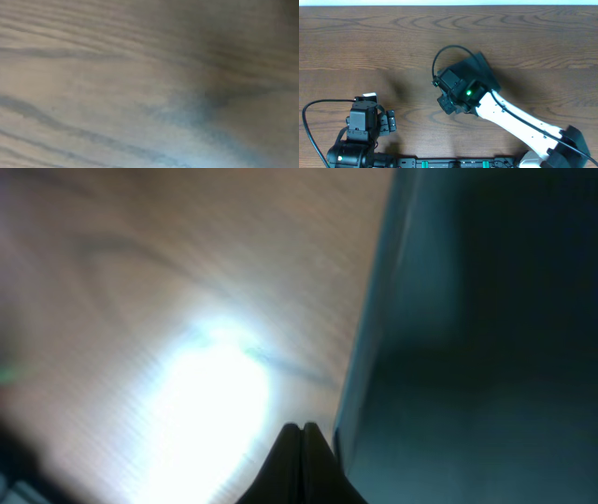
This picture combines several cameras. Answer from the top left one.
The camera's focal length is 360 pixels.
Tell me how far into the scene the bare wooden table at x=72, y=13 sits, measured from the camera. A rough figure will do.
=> 32 cm
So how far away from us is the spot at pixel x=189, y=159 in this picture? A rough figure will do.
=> 27 cm
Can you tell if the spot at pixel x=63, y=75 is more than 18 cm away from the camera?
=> Yes
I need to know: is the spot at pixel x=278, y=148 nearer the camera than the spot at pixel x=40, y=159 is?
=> Yes
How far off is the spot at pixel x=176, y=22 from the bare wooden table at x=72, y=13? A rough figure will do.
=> 9 cm
